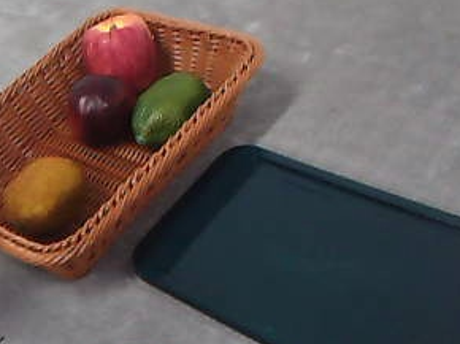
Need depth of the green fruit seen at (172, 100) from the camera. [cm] Depth: 59.0 centimeters.
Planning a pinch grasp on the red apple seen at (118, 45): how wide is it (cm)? 6.4 centimeters, roughly.
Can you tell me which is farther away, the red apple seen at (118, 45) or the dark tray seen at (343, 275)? The red apple, I'd say.
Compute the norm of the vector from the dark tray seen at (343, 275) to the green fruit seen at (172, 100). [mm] Roughly 198 millimeters in a straight line.
